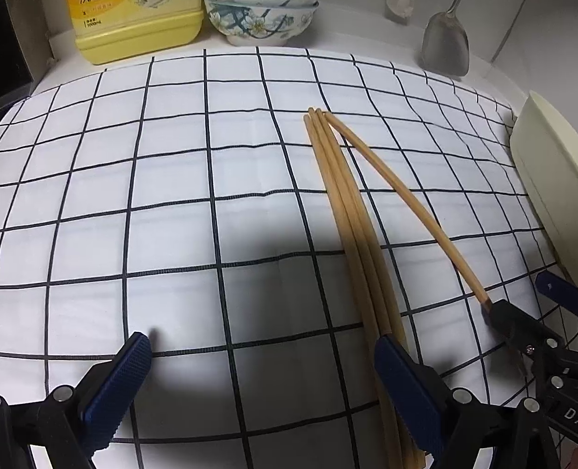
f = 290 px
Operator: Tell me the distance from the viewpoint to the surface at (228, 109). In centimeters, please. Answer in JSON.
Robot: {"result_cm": 18.8}
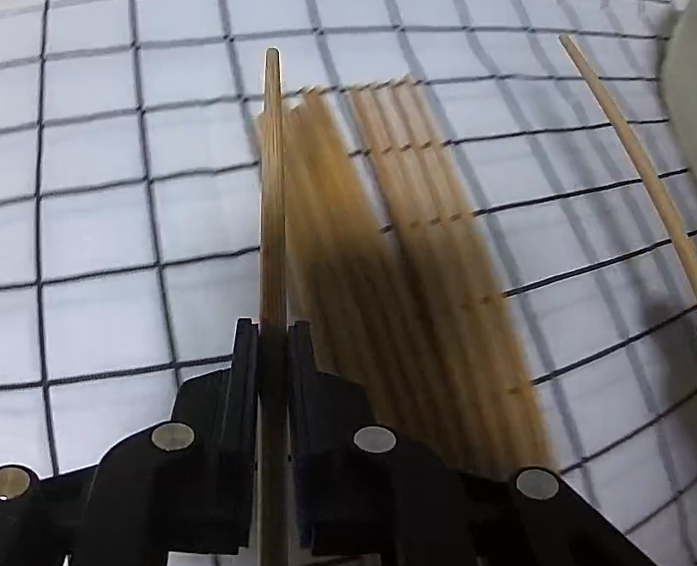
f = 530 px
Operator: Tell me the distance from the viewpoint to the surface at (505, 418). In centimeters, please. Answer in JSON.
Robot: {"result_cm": 19.0}
